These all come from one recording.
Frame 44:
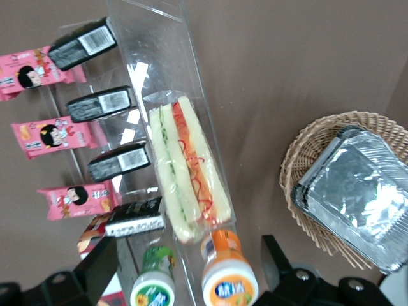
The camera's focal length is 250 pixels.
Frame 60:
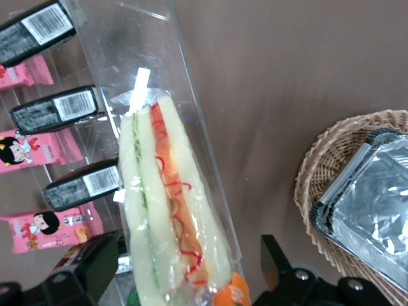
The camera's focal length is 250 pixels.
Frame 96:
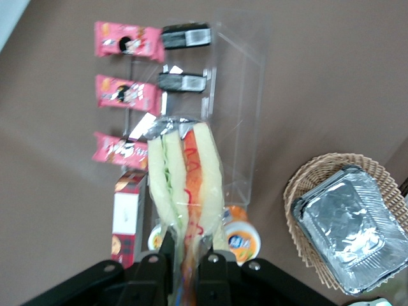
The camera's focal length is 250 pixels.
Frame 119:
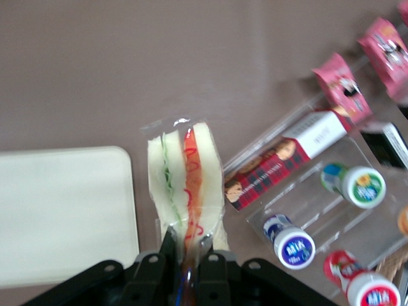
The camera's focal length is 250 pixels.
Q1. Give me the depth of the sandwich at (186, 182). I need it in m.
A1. 0.154 m.

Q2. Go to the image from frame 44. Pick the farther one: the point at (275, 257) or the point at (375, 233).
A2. The point at (375, 233).

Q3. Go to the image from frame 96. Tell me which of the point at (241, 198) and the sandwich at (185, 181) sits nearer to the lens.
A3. The sandwich at (185, 181).

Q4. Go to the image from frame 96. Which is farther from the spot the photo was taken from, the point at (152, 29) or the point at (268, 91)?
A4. The point at (268, 91).

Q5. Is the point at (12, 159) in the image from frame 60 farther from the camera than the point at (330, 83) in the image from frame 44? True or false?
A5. False.

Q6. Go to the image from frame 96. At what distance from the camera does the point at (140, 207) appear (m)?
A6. 0.444 m.

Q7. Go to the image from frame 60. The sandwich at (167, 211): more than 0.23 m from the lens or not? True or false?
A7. False.

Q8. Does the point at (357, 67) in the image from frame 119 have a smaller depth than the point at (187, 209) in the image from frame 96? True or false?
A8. False.

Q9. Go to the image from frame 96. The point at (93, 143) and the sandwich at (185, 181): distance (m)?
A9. 0.432 m.

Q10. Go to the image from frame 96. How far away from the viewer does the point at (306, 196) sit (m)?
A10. 0.467 m.

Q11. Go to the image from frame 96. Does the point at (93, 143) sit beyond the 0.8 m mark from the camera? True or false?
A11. False.

